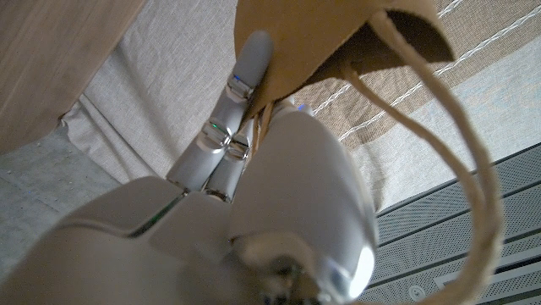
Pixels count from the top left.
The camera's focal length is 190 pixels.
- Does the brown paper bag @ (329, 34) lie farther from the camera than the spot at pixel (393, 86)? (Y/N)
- N
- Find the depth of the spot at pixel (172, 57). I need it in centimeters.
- From where the picture was taken, the spot at pixel (172, 57) is about 44.1 centimeters away.
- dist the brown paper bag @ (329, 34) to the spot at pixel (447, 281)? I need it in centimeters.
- The real-world distance between the brown paper bag @ (329, 34) and the spot at pixel (447, 281) is approximately 137.1 centimeters.
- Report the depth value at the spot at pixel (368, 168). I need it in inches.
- Relative to the camera, the spot at pixel (368, 168) sits at a depth of 22.6 inches.
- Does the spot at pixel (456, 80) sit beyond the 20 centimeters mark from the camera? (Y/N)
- Y
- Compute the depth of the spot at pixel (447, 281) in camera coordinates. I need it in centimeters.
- From the lens, the spot at pixel (447, 281) is about 95.1 centimeters away.
